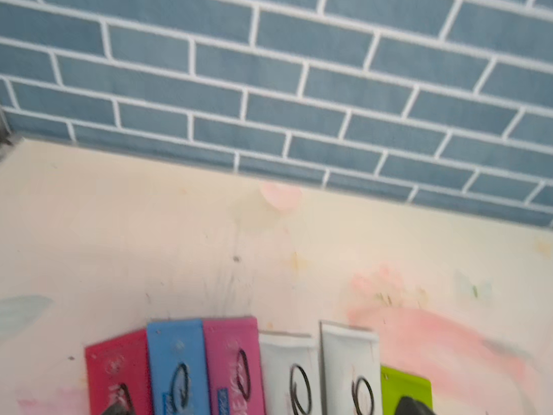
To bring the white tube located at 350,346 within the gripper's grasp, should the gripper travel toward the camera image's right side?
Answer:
Yes.
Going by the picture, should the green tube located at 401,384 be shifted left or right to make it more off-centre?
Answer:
Right.
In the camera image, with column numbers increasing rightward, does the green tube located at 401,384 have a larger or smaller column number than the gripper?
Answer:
Larger.
